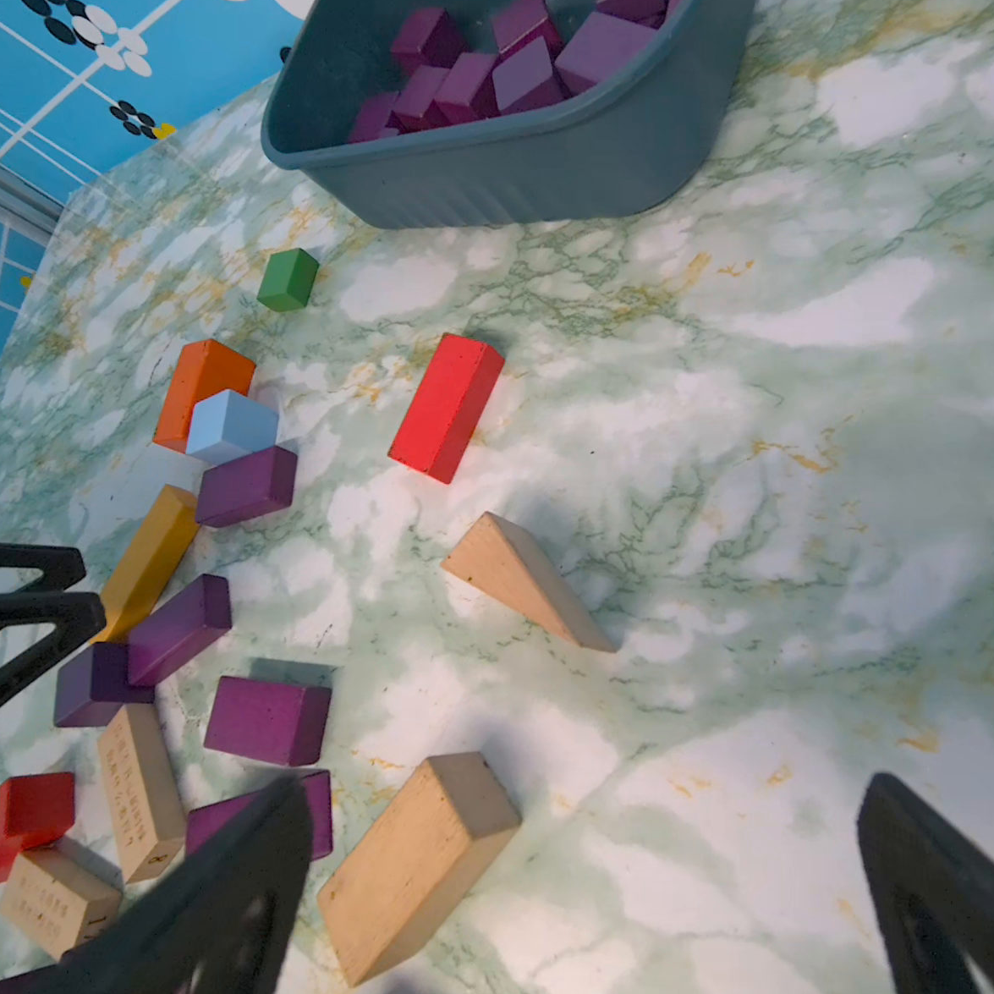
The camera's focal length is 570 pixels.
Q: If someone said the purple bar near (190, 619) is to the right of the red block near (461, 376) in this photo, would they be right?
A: No
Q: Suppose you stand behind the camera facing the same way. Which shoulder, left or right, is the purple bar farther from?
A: Right
